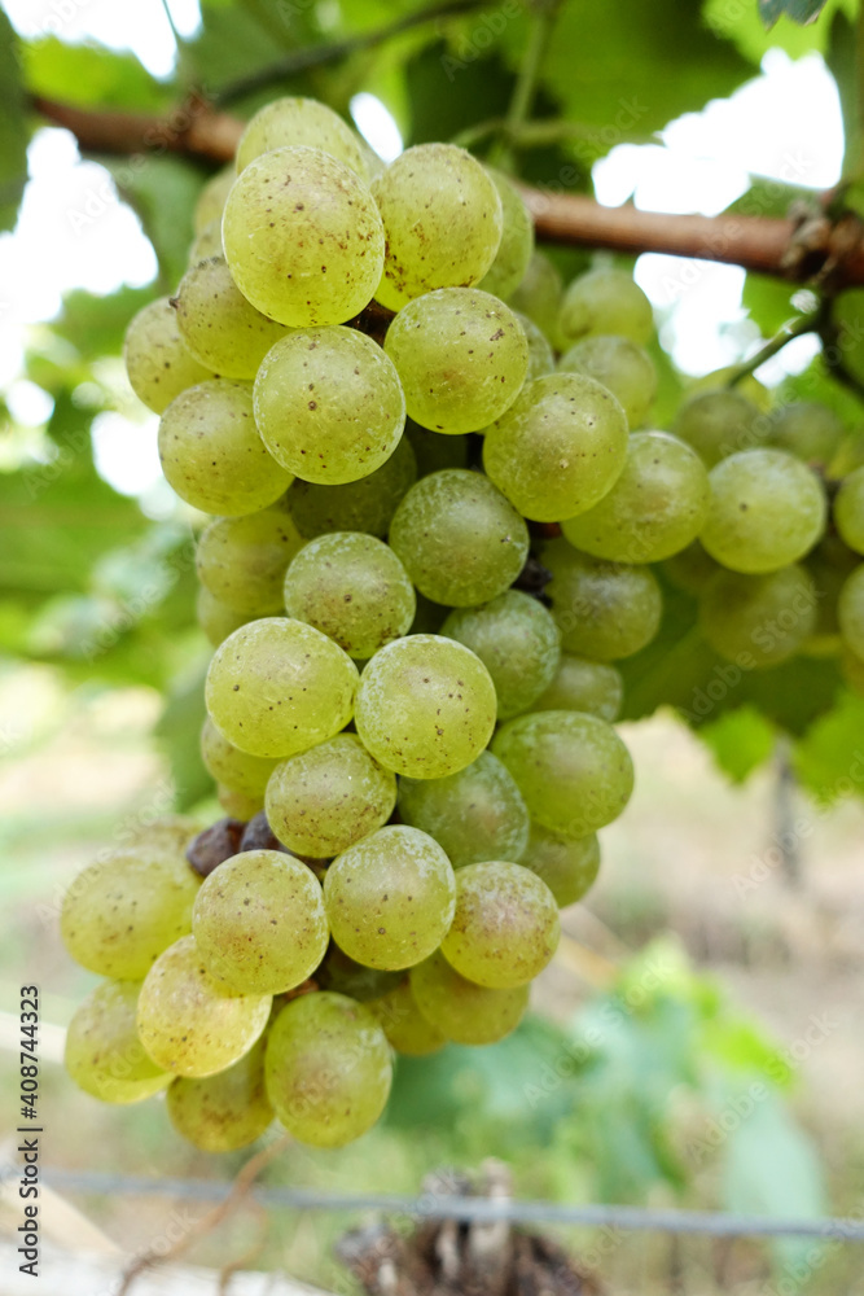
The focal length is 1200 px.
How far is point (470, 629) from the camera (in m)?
0.134
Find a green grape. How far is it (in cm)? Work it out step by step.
Pixel: (303, 237)
Endpoints: (271, 153), (334, 323)
Size in pixels = √((334 - 271)² + (323 - 153)²) = 181 px
Physical size ≈ 1.8 cm
Distance = focal length · physical size / size in pixels = 1200 · 1.8 / 181 = 11.9 cm
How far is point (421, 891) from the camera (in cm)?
11.8
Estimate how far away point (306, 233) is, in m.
0.118
